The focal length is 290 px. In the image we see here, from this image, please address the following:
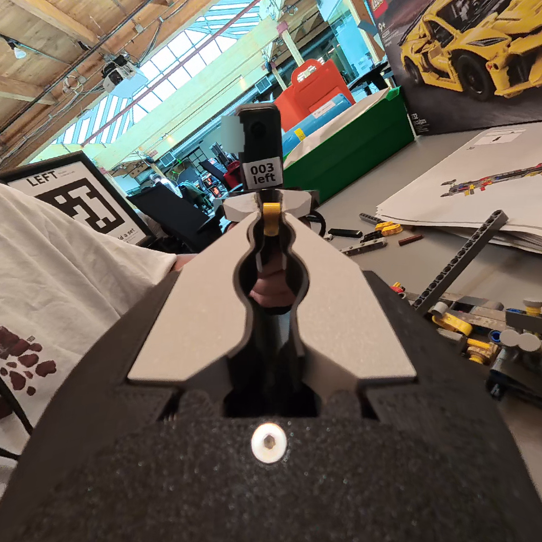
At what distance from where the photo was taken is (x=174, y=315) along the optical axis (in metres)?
0.081

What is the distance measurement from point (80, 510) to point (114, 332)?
38 mm

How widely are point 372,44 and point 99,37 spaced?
4.013 meters

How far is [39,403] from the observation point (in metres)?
0.249

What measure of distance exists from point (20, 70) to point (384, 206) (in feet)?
18.405

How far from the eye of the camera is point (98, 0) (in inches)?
136.72

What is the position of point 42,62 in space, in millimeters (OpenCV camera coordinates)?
(-3220, -2966, 3846)

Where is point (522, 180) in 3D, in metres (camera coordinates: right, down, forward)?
(0.232, -0.084, 0.255)

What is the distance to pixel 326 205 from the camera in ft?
1.806

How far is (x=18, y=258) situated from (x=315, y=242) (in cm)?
33.4

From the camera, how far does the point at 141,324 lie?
3.10 inches

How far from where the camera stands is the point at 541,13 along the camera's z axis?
0.253 metres

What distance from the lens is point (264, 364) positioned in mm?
277

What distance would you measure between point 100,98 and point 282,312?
5.731m

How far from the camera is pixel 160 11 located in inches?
155.66

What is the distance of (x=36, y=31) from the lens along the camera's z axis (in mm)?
3341

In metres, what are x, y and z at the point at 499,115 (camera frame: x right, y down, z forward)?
(0.304, -0.207, 0.358)

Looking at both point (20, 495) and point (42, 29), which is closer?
point (20, 495)

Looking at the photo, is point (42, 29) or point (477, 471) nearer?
point (477, 471)

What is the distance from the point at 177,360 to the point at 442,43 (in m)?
0.512
